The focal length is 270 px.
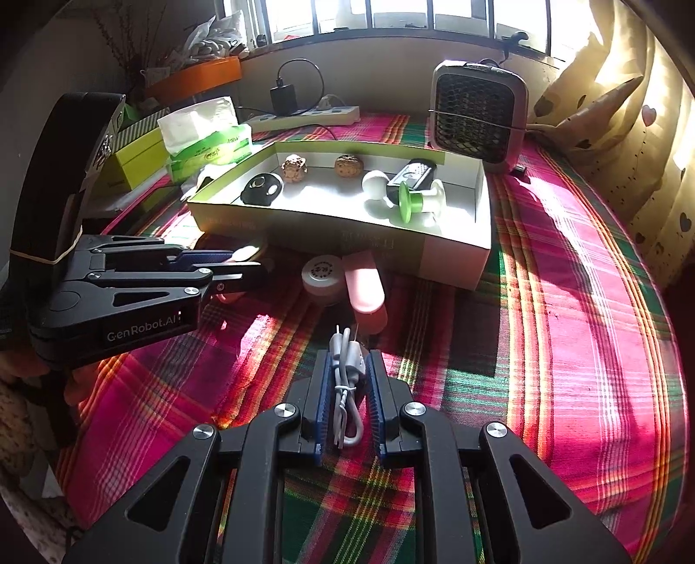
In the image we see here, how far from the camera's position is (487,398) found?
112mm

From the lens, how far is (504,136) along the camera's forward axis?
21.5 cm

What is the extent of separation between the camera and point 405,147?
23.4 cm

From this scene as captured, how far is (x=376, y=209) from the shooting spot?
219 mm

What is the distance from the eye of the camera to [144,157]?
40.1 centimetres

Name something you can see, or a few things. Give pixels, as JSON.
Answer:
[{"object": "short white cable", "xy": [345, 382]}]

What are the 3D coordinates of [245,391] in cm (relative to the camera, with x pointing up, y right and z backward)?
(-5.3, -5.3, -12.7)

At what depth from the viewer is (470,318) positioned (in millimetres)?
144

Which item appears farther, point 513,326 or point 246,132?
point 246,132

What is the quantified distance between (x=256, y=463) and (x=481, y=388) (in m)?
0.110

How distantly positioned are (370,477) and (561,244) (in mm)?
234

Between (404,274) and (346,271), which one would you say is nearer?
(346,271)

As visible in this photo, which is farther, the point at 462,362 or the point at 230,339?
the point at 230,339

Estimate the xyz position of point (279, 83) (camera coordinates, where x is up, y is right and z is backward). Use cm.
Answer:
(43.0, -13.5, -41.8)

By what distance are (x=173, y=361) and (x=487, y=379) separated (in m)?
0.184

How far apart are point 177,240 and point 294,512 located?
254mm

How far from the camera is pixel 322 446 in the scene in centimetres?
7.3

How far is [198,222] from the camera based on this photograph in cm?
21.2
